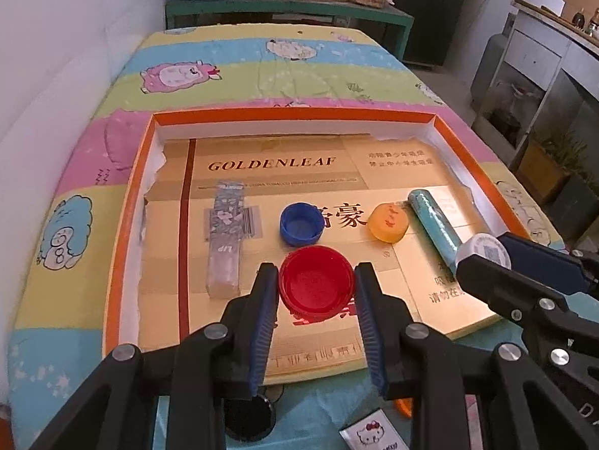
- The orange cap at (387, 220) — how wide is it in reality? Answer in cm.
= 2.9
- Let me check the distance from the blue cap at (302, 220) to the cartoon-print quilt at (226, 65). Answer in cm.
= 32.0
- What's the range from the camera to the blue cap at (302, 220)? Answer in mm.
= 216
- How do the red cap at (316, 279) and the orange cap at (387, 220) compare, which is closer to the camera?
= red cap
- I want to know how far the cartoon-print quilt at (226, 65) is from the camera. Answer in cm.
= 42.4
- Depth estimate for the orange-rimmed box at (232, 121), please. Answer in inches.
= 11.0
